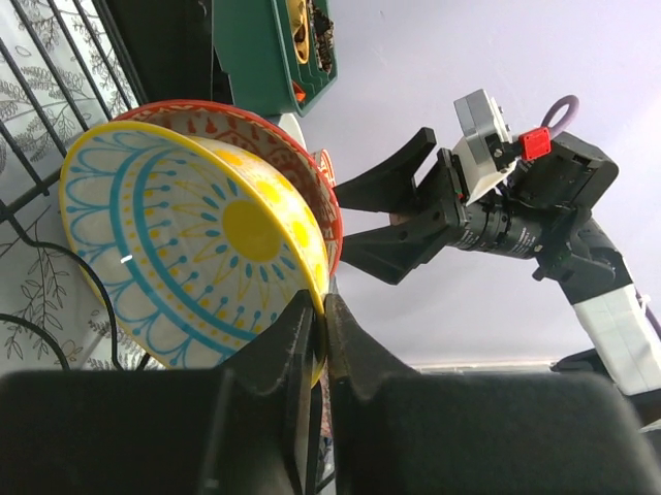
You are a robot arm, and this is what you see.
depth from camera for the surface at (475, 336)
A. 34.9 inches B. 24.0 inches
A
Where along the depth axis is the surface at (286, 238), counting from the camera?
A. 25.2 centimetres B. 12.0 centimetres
B
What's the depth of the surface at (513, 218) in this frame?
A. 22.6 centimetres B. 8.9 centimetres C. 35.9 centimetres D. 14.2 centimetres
C
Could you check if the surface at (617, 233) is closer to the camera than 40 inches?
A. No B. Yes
B
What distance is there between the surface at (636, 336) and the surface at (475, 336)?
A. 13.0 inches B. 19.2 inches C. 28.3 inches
B
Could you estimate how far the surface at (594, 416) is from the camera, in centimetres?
3.1 centimetres
